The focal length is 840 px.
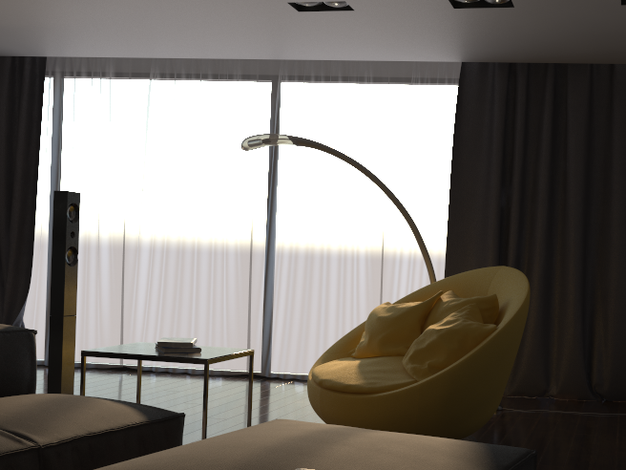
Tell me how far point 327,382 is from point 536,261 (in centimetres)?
240

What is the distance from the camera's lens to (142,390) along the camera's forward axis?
6348 millimetres

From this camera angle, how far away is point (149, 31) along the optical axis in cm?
605

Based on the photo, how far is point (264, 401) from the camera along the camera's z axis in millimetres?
5914

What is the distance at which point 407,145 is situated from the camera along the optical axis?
6.72 metres

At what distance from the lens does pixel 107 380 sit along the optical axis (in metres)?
6.79

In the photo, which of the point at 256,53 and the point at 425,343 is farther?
the point at 256,53

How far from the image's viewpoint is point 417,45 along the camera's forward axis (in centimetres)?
582

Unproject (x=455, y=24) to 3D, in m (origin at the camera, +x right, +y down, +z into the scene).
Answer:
(0.89, -1.32, 5.24)

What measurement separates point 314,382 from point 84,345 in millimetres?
3353

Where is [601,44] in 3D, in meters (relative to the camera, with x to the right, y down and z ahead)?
(1.90, -1.27, 5.40)

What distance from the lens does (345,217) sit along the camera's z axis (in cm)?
688

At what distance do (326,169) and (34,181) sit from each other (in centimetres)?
244

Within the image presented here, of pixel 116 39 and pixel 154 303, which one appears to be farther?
pixel 154 303

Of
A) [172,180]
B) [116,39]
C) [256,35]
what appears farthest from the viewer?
[172,180]

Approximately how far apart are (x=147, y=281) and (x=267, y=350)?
3.87ft

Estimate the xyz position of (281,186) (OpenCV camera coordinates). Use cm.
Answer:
(-24, -39, 708)

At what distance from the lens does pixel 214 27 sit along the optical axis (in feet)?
19.0

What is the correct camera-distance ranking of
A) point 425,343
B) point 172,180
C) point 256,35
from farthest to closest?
1. point 172,180
2. point 256,35
3. point 425,343

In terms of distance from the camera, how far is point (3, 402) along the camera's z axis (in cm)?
320

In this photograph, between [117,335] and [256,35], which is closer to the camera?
[256,35]

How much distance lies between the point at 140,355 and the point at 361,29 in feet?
9.10

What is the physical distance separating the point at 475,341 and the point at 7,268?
4734mm
